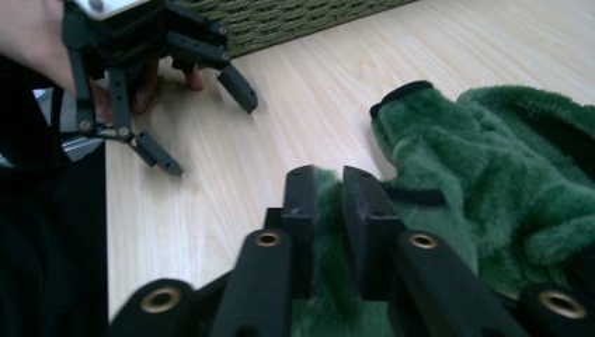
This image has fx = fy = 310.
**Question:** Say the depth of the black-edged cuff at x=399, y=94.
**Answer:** 214 mm

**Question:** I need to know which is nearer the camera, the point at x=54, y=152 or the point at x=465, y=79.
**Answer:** The point at x=465, y=79

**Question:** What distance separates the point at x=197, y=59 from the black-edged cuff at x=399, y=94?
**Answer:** 160 mm

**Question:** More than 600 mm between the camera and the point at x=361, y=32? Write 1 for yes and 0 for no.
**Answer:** 0

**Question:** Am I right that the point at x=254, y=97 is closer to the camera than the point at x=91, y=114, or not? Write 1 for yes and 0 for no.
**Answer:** 0

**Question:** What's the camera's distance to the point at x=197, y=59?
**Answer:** 246 mm

